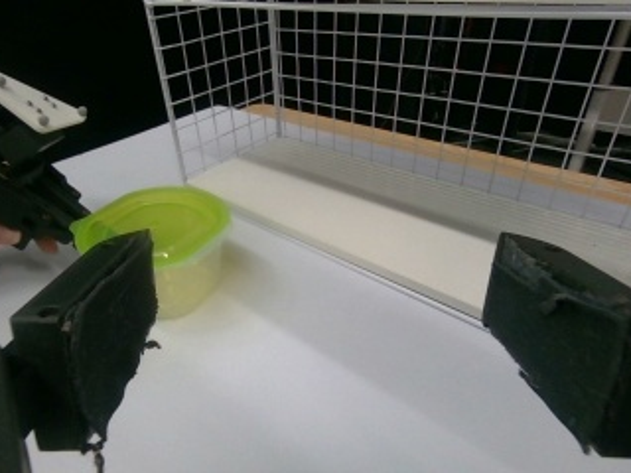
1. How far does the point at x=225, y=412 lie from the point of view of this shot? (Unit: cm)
23.9 cm
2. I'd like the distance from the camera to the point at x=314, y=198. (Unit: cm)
41.5 cm
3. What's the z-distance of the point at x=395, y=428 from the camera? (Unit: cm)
23.2 cm
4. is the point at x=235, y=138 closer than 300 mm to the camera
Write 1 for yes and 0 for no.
0
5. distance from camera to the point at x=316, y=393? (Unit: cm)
25.0 cm
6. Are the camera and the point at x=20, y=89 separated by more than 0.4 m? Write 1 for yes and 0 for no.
0
